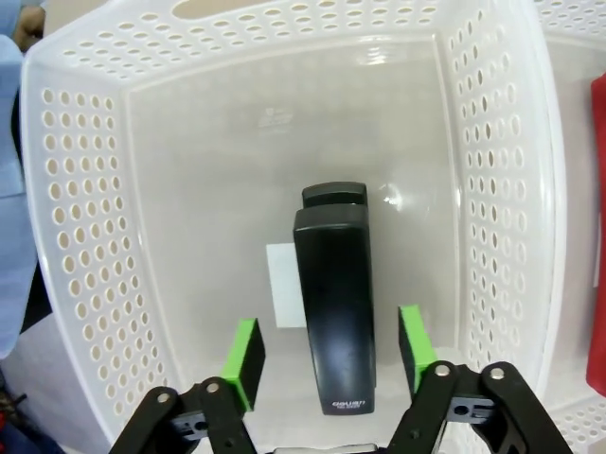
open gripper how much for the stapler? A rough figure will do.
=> 3 centimetres.
